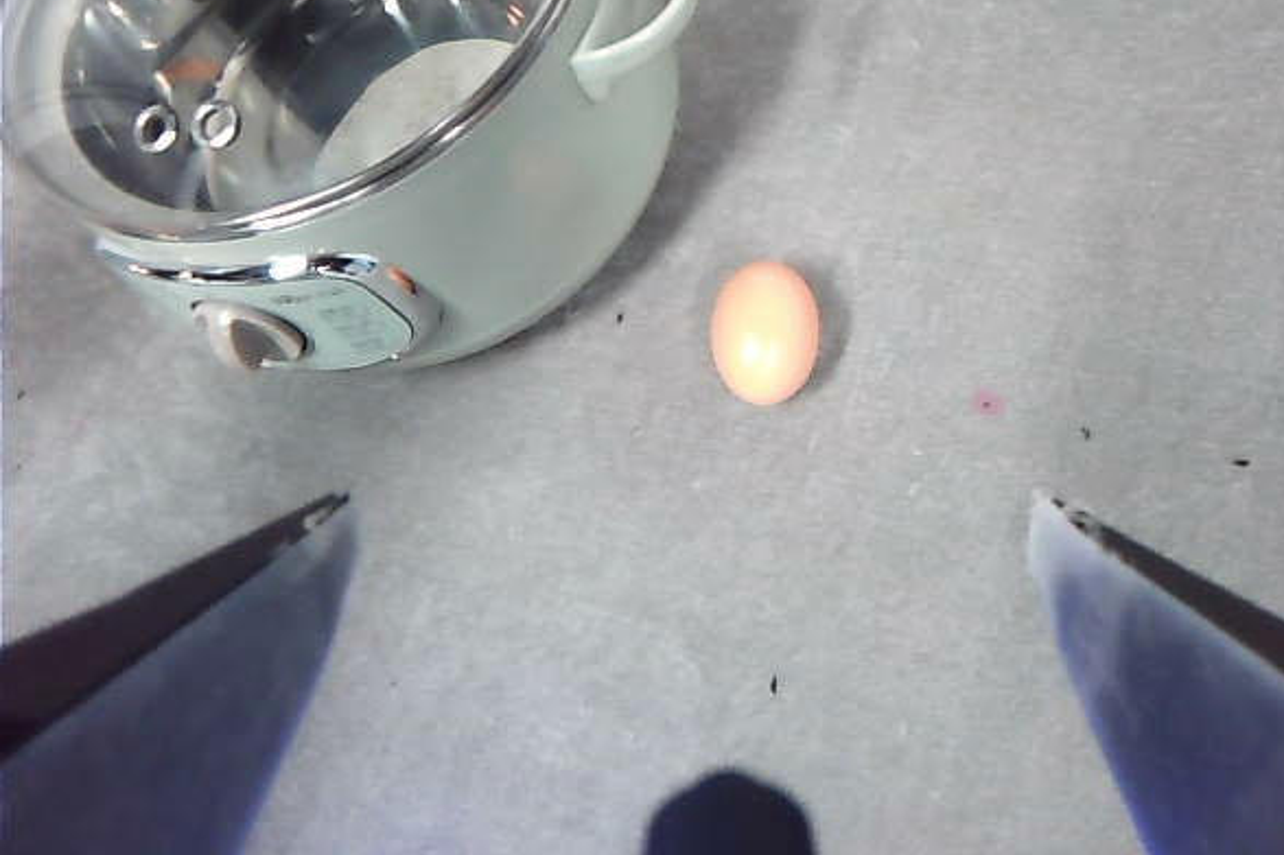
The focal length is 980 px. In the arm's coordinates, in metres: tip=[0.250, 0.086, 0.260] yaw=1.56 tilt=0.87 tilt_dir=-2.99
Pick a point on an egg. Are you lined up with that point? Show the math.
Egg: pixel (764, 335)
Where the gripper would land, going straight down: (839, 719)
Offset right in the image ≈ -0.018 m
Offset up in the image ≈ 0.131 m
Image right, in the arm's axes = (cos(yaw), sin(yaw)) = (cos(1.56), sin(1.56)) = (0.011, 1.000)
Image up, in the arm's axes = (-sin(yaw), cos(yaw)) = (-1.000, 0.011)
Move = offset right × image right + offset up × image up = -0.018 × (0.011, 1.000) + 0.131 × (-1.000, 0.011) = (-0.131, -0.017) m
Target = tip + move = (0.250, 0.086) + (-0.131, -0.017) = (0.119, 0.069) m
Length of the move = √((-0.131)² + (-0.017)²) = 0.132 m
Lined up (within 0.02 m)? 0.132 ≥ 0.02, so no
